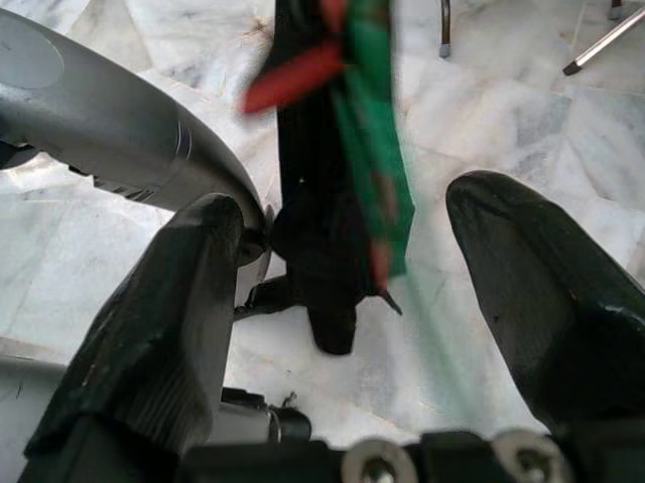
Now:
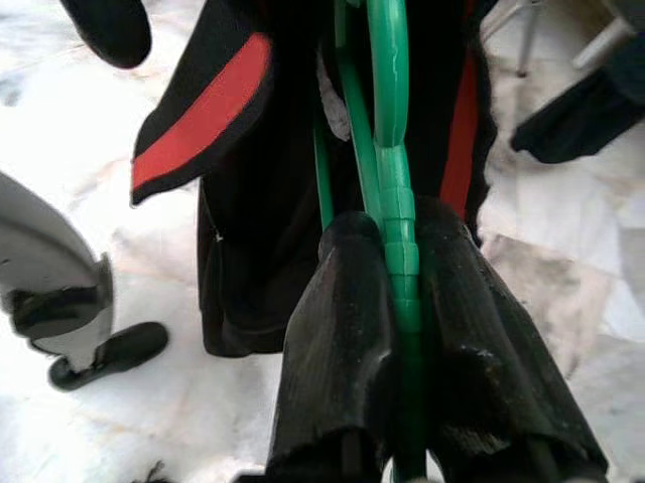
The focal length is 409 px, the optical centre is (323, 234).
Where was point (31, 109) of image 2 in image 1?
[209, 90]
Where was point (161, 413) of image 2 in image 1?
[296, 354]
